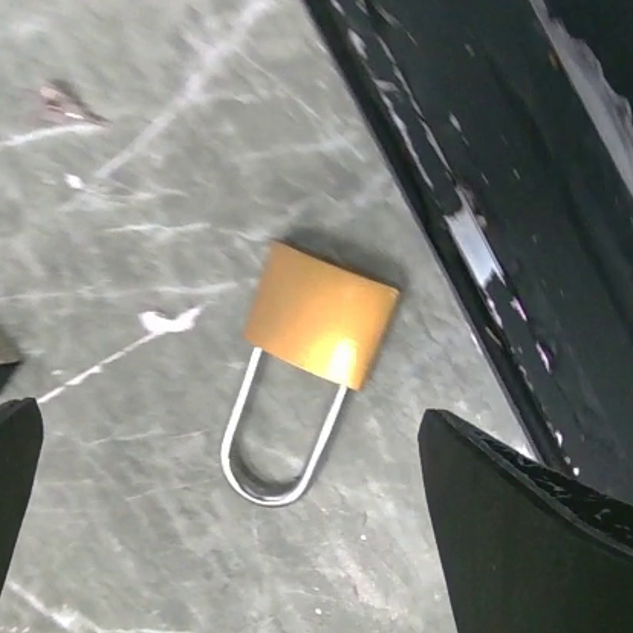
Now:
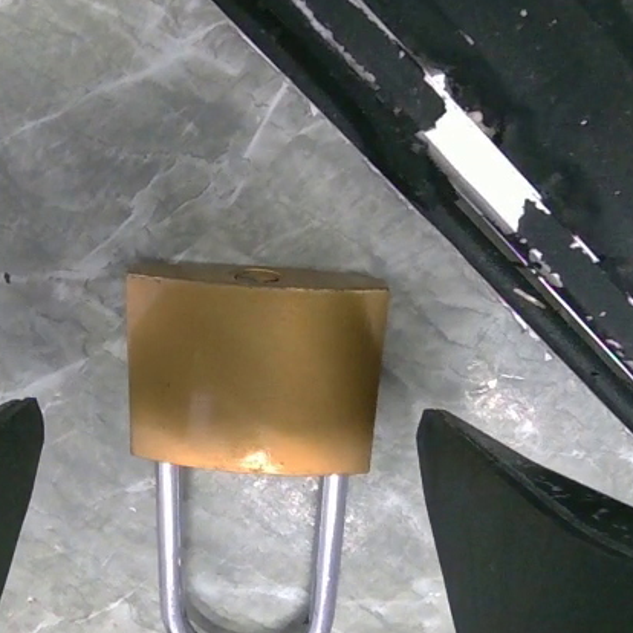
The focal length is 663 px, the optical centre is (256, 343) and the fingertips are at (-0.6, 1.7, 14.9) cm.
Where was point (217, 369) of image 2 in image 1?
[301, 304]
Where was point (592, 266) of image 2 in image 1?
[522, 322]
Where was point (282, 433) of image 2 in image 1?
[321, 349]
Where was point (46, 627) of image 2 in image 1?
[153, 434]
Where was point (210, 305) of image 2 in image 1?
[308, 269]
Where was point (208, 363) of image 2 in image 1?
[297, 299]
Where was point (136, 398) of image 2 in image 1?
[254, 312]
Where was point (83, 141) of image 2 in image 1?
[278, 171]
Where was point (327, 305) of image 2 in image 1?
[370, 291]
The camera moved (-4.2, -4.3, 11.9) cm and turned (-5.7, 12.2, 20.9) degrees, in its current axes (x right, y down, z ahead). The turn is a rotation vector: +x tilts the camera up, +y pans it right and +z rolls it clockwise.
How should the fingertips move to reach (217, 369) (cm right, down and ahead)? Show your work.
Same point in image 1: (301, 304)
Lens distortion: small
Without the rotation = (301, 304) rotated by (5.7, -12.2, -20.9) degrees = (132, 250)
Disparity in y = 250 - 369 = -119 px
Pixels from centre = 250 - 343 = -93 px
Depth = (focal length × move down - pixels from centre × move ahead) / disparity = (663 × (-4.3) - (-93) × 11.9) / (-119) = (-2850.9 - (-1106.7)) / (-119) = -1744.2 / (-119) = 14.7 cm
Right of the camera = (x - centre x) × depth / focal length = (217 - 256) × 14.7 / 663 = -0.9 cm
Down from the camera = (y - centre y) × depth / focal length = (369 - 343) × 14.7 / 663 = 0.6 cm
Offset = (right, down, depth) - fingertips = (-0.9, 0.6, 14.7) - (-0.6, 1.7, 14.9) = (-0.3, -1.1, -0.2) cm
If I closed now, would that point be between the fingertips? maybe
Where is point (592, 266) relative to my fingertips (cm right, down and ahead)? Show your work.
Same point in image 1: (522, 322)
Lens distortion: small
Without the rotation = (522, 322) rotated by (5.7, -12.2, -20.9) degrees = (339, 195)
Disparity in x = 339 - 592 = -253 px
Pixels from centre = 339 - 256 = 83 px
Depth = (focal length × move right - pixels from centre × move ahead) / disparity = (663 × (-4.2) - 83 × 11.9) / (-253) = (-2784.6 - 987.7) / (-253) = -3772.3 / (-253) = 14.9 cm
Right of the camera = (x - centre x) × depth / focal length = (592 - 256) × 14.9 / 663 = 7.6 cm
Down from the camera = (y - centre y) × depth / focal length = (266 - 343) × 14.9 / 663 = -1.7 cm
Offset = (right, down, depth) - fingertips = (7.6, -1.7, 14.9) - (-0.6, 1.7, 14.9) = (8.2, -3.4, 0.0) cm
If I closed now, would that point be between the fingertips? no
